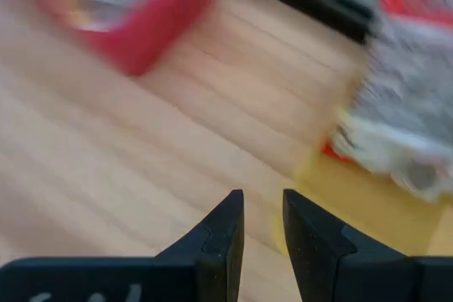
Does the yellow bin @ [368, 201] lie left or right of the jaws? Tell me briefly.
To grasp the yellow bin @ [368, 201], the jaws have to slide right.
If the hand keeps moving straight where it points, how far until the fingertips are level with the yellow bin @ [368, 201]? Tell me briefly.
Looking down the gripper's axis, the fingertips are behind the yellow bin @ [368, 201] by 8.5 centimeters.
